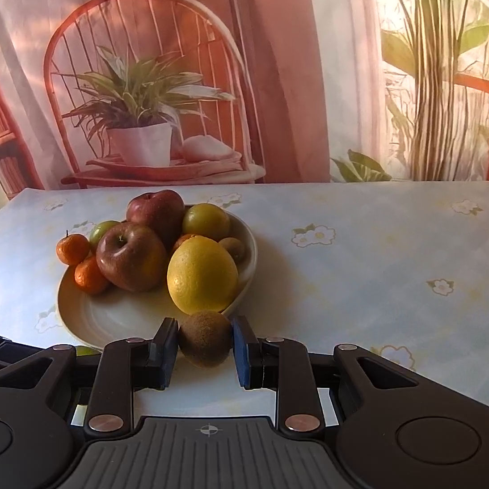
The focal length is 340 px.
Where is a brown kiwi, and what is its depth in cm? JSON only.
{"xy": [205, 337], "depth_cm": 12.4}
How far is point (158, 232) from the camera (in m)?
0.322
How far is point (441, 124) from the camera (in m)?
0.393
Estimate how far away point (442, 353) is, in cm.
19.1
